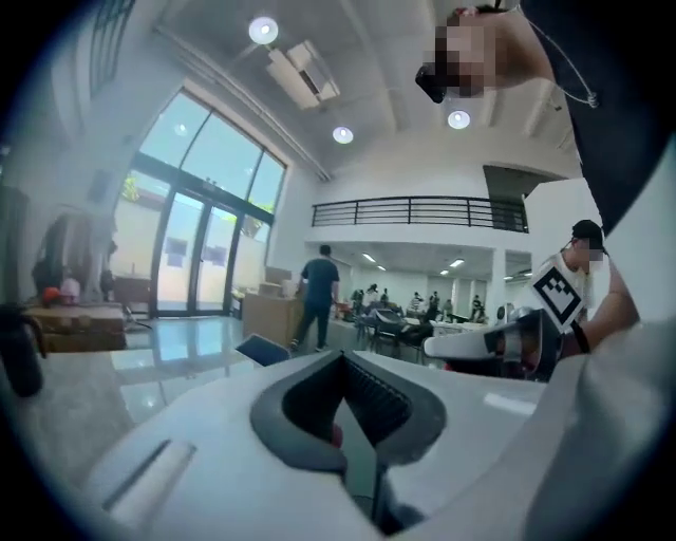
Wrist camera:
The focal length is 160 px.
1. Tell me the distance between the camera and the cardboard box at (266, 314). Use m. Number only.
2.21
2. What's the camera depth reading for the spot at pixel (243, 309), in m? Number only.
2.18
